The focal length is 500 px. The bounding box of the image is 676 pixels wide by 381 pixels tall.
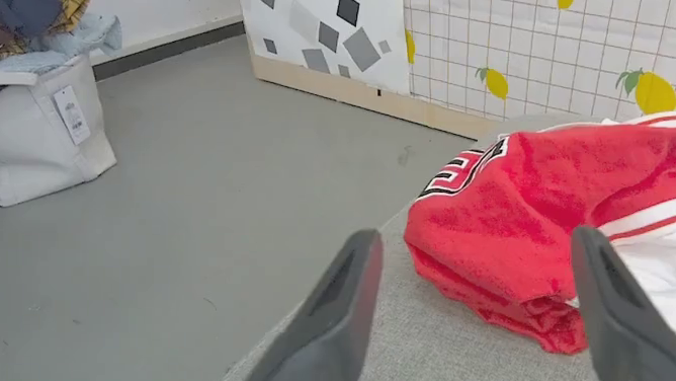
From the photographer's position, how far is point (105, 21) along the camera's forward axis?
1.22 meters

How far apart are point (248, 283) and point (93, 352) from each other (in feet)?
0.77

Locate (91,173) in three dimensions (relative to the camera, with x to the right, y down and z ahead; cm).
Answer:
(-52.7, -3.5, 123.1)

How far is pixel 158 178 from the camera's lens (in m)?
1.22

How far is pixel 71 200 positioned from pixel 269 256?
1.667 ft

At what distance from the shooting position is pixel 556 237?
0.25 metres

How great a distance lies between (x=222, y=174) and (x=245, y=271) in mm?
350

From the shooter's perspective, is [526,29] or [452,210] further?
[526,29]

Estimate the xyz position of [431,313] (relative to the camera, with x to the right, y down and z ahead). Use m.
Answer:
(0.053, 0.071, 0.281)

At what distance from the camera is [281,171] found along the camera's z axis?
1.18 metres

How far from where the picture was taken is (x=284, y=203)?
107.6 centimetres

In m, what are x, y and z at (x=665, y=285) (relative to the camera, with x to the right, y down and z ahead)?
(0.177, 0.052, 0.240)

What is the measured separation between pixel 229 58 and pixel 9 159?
0.88 metres

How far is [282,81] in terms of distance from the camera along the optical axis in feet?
5.08

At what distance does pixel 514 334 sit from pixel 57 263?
0.95 m

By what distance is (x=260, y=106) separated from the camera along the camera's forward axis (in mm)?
1500

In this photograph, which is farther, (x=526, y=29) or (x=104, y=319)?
(x=526, y=29)

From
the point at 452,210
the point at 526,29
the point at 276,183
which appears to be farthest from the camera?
the point at 276,183

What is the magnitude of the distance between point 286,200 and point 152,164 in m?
0.38

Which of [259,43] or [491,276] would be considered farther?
[259,43]

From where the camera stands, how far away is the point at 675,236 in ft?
0.79

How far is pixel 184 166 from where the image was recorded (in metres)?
1.25

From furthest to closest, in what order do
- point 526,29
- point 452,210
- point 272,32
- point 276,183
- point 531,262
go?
point 272,32 > point 276,183 > point 526,29 > point 452,210 > point 531,262
